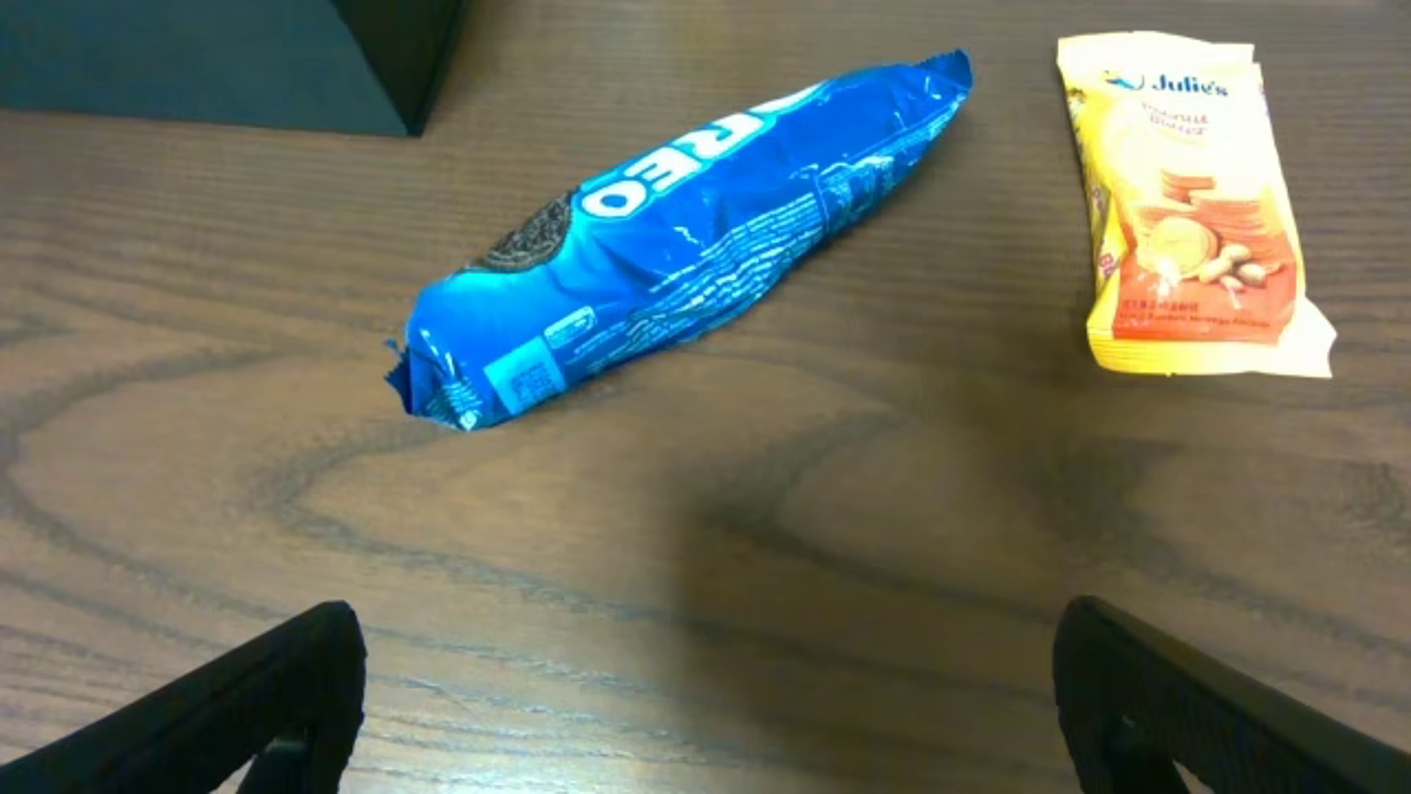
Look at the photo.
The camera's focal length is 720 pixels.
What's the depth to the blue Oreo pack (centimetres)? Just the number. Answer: 19.3
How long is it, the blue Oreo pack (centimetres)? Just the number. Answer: 17.5
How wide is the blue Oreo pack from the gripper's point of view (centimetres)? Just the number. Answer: 5.3
